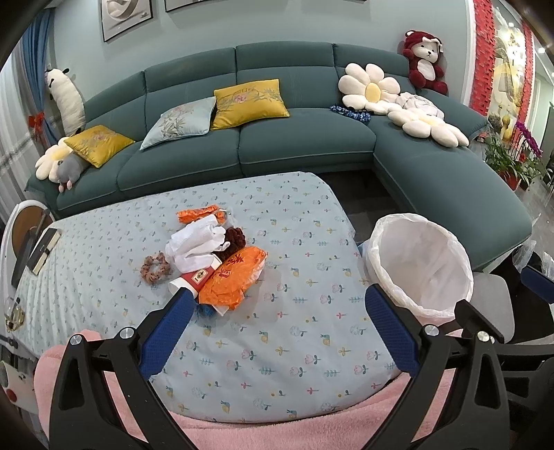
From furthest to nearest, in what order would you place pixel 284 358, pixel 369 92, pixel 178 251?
pixel 369 92, pixel 178 251, pixel 284 358

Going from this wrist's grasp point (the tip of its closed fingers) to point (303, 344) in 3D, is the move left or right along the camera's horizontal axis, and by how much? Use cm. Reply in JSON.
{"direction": "right", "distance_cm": 3.9}

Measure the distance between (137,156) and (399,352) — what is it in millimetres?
1308

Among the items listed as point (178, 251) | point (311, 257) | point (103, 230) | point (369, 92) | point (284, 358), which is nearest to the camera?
point (284, 358)

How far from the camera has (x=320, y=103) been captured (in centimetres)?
124.4

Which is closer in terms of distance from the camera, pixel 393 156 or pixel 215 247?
pixel 215 247

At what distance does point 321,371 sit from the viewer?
0.257m

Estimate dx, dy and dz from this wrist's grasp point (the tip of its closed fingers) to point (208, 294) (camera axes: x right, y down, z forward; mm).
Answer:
(-106, 72, 173)

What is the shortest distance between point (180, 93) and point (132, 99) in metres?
0.443

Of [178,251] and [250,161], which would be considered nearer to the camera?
[178,251]

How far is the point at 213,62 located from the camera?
111.8 centimetres

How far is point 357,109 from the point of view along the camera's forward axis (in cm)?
117.2

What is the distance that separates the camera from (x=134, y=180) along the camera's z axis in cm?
91.0

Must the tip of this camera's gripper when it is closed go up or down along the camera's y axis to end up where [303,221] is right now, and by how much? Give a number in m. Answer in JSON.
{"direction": "up", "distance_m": 0.042}

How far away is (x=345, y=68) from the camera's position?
1.198 meters

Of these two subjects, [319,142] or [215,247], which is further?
[319,142]

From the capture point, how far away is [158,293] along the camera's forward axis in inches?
14.28

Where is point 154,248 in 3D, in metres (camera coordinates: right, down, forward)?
(-0.295, 0.057, 0.446)

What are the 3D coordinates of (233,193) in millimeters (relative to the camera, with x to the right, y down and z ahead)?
(-122, -85, 569)

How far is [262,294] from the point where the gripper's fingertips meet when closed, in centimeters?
24.5

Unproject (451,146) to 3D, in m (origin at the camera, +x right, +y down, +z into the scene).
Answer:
(0.852, -0.386, 0.733)

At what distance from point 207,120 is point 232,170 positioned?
0.353m

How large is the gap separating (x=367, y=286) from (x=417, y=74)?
5.964 ft

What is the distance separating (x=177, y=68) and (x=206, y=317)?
160.1 centimetres

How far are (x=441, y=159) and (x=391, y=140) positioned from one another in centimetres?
27.5

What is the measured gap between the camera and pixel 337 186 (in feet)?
4.164

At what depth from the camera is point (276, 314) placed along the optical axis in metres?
0.330
